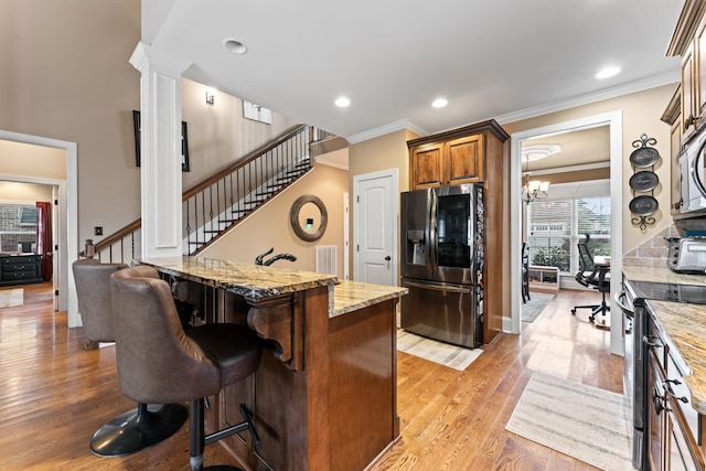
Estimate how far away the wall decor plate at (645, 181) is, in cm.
279.9
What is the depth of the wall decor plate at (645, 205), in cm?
280.9
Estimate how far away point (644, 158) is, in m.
2.797
